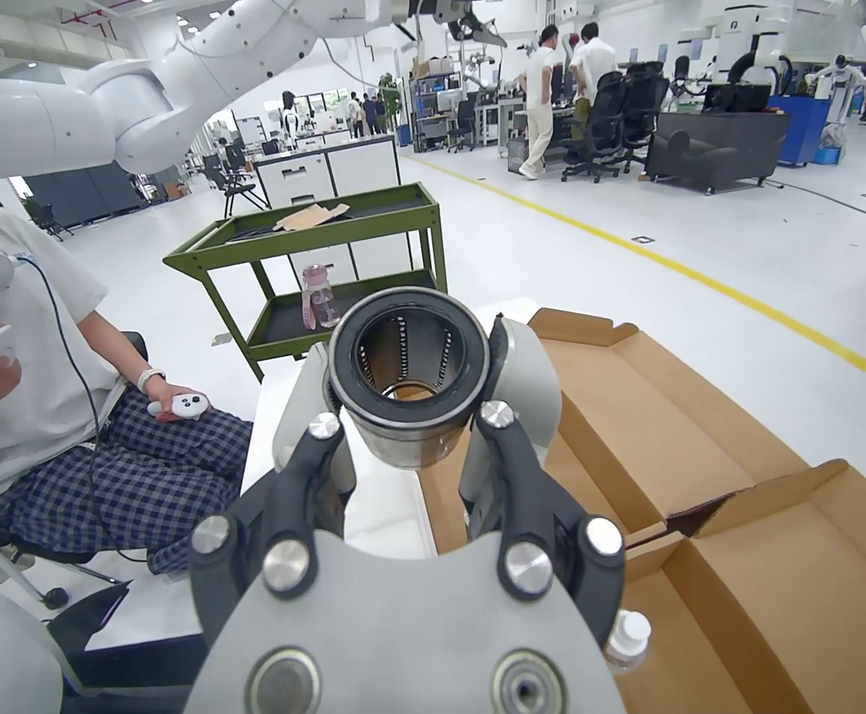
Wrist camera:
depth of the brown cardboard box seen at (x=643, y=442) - 35.7 cm
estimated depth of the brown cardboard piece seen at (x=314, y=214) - 98.8 cm
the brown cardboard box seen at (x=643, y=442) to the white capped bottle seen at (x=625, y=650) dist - 22.9 cm
